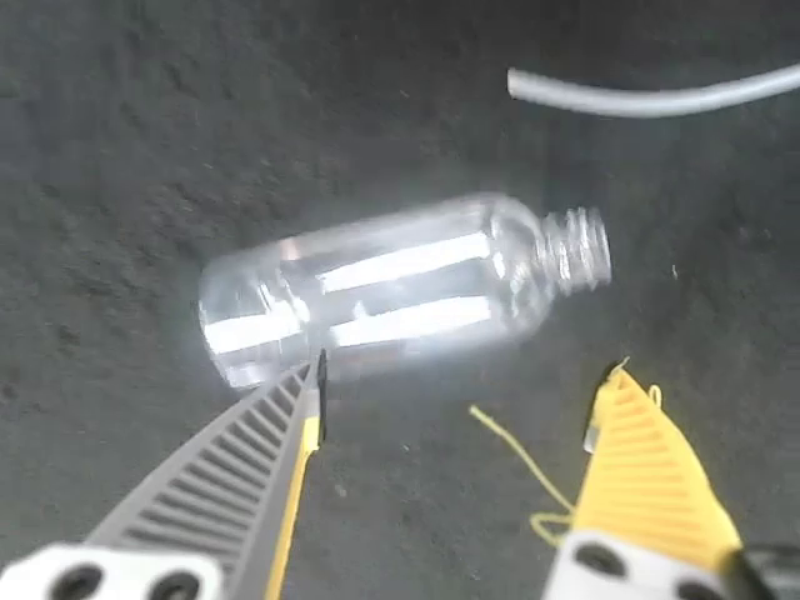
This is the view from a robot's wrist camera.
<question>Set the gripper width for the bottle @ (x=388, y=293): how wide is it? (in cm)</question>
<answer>5 cm</answer>
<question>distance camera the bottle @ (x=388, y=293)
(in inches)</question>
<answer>8 in</answer>
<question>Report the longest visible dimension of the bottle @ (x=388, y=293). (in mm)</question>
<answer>146 mm</answer>
